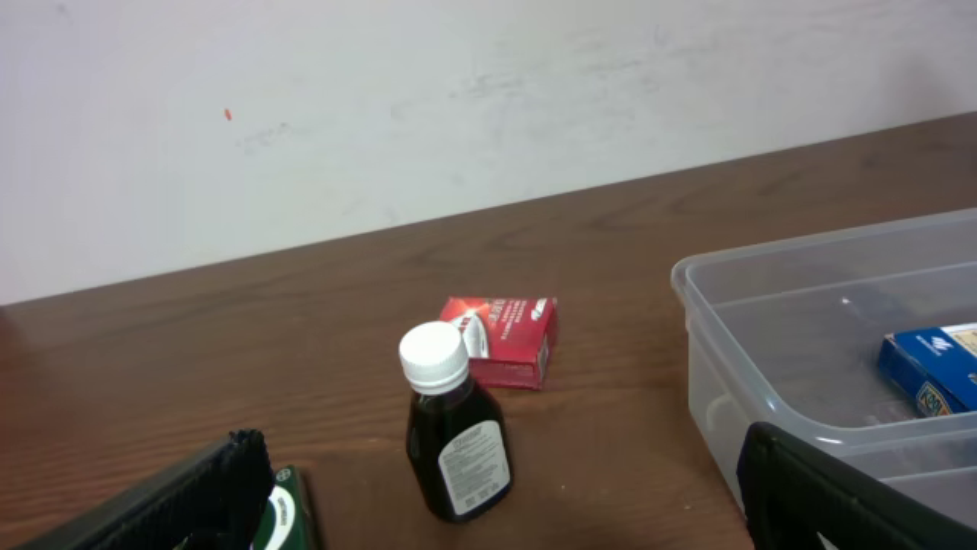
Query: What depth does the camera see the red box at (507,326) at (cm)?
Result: approximately 35.0 cm
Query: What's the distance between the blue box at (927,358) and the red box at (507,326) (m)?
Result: approximately 0.241 m
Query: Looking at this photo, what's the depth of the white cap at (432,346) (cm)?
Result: approximately 22.1 cm
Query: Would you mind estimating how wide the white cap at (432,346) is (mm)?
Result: approximately 29 mm
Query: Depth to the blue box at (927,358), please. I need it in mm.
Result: approximately 266 mm
